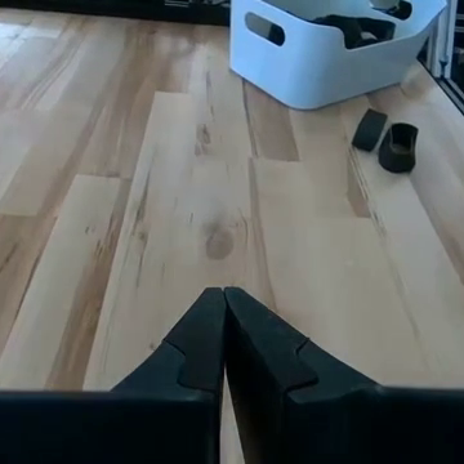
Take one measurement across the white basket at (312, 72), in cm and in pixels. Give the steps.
True size: about 19.5 cm
Edges: (231, 54), (416, 54)
Apparent size = 416 - 231 = 185 px
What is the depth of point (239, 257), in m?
0.27
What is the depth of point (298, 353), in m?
0.07
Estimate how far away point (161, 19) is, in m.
0.56
